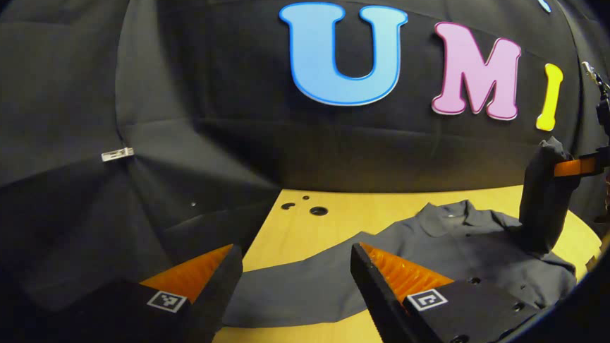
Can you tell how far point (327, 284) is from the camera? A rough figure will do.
38cm
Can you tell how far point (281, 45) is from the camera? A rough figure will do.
48cm
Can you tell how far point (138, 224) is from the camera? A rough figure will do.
48cm
